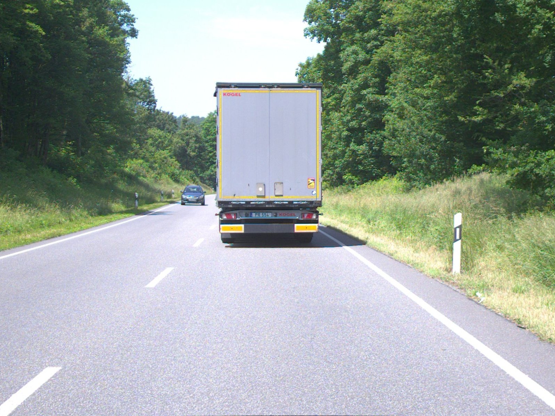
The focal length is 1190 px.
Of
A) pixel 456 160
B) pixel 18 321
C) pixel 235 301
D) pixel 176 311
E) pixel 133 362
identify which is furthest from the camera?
pixel 456 160

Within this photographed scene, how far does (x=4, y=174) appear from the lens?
2448 inches

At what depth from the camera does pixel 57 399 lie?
8493 mm

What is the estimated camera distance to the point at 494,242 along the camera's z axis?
24515mm

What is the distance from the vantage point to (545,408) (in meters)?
8.22

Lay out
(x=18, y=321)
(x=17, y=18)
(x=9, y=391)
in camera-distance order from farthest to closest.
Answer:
(x=17, y=18) > (x=18, y=321) > (x=9, y=391)

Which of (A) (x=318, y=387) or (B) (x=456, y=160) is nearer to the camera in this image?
(A) (x=318, y=387)

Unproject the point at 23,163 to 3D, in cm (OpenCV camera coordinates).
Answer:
(-1548, -267, 7254)

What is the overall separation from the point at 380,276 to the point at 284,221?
36.5ft

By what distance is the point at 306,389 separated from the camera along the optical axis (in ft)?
29.4

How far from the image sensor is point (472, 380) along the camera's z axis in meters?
9.27

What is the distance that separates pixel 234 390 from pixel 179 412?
948 millimetres

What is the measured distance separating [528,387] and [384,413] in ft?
4.94

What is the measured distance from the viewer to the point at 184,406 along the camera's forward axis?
8265 millimetres

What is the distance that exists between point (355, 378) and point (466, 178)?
121ft

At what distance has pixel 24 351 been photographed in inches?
430

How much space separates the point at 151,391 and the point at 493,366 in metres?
3.05

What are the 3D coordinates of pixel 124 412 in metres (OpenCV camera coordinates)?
(-1.03, 1.36, 8.01)

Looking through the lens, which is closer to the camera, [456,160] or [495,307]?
[495,307]

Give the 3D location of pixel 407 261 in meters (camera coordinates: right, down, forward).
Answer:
(2.61, 1.06, 23.85)

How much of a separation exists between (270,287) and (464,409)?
31.7ft

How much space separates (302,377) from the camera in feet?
31.3
